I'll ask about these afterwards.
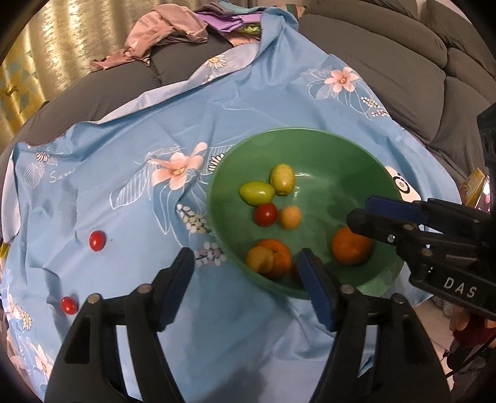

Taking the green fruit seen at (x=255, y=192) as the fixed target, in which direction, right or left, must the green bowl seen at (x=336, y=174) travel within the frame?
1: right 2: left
2
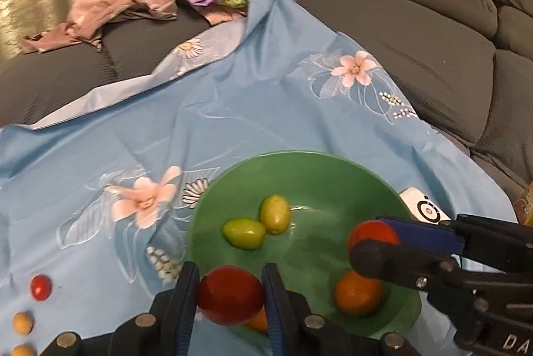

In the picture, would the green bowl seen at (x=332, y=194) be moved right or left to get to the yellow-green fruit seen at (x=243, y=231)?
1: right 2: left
2
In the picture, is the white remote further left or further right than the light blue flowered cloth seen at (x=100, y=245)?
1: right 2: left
1
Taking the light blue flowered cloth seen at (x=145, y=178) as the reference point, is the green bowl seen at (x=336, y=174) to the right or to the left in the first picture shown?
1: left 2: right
2
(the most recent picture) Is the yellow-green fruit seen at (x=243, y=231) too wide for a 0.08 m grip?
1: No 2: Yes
1
